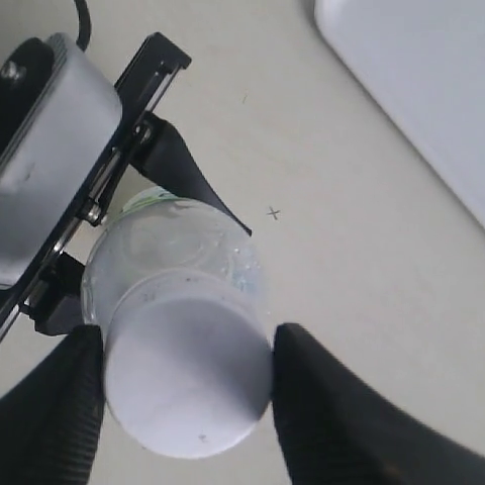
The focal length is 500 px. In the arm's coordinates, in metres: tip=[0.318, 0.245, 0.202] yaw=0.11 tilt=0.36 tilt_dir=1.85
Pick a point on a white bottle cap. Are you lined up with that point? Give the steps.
White bottle cap: pixel (189, 349)
Spot straight below the gripper: (191, 363)
Error right in the image ≈ -0.001 m
Error up in the image ≈ 0.004 m
Image right, in the arm's axes = (cos(yaw), sin(yaw)) = (cos(0.11), sin(0.11)) = (0.994, 0.110)
Image up, in the arm's axes = (-sin(yaw), cos(yaw)) = (-0.110, 0.994)
Move = error right × image right + error up × image up = -0.001 × (0.994, 0.110) + 0.004 × (-0.110, 0.994) = (-0.001, 0.004) m
Goal = tip + move = (0.318, 0.245) + (-0.001, 0.004) = (0.317, 0.249) m
Distance to move = √((-0.001)² + 0.004²) = 0.004 m
Lined up (within 0.02 m)? 0.004 < 0.02, so yes
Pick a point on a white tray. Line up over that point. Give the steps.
White tray: pixel (429, 58)
Spot straight below the gripper: (191, 363)
Error right in the image ≈ 0.156 m
Error up in the image ≈ 0.150 m
Image right, in the arm's axes = (cos(yaw), sin(yaw)) = (cos(0.11), sin(0.11)) = (0.994, 0.110)
Image up, in the arm's axes = (-sin(yaw), cos(yaw)) = (-0.110, 0.994)
Move = error right × image right + error up × image up = 0.156 × (0.994, 0.110) + 0.150 × (-0.110, 0.994) = (0.139, 0.166) m
Goal = tip + move = (0.318, 0.245) + (0.139, 0.166) = (0.457, 0.411) m
Distance to move = √(0.139² + 0.166²) = 0.217 m
Lined up already (within 0.02 m)? 0.217 ≥ 0.02, so no
